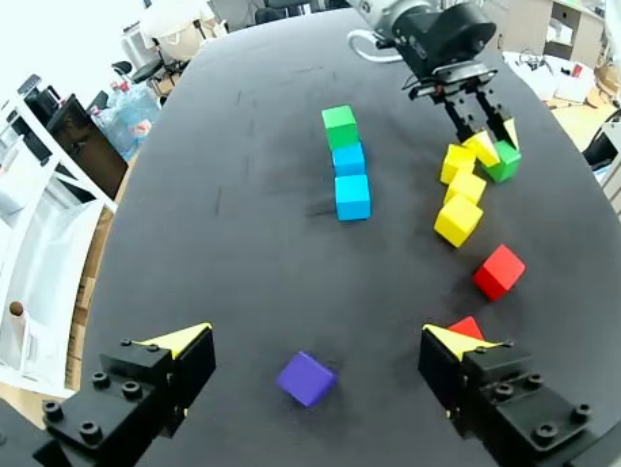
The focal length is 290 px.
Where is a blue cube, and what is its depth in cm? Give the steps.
Position in the image: (351, 188)
Endpoints: (350, 175), (354, 219)
Span in pixels = sqrt((354 - 350)^2 + (219 - 175)^2) = 44 px
True span: about 4.0 cm
Distance = focal length * true span / span in pixels = 290 * 4.0 / 44 = 26.4 cm
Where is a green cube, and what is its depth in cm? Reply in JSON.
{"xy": [339, 122], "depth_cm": 26.4}
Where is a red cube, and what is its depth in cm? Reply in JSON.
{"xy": [502, 269], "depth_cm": 19.1}
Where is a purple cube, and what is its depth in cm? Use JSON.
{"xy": [304, 378], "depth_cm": 18.0}
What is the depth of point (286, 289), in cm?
24.9
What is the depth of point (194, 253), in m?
0.29
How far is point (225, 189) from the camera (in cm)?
32.7
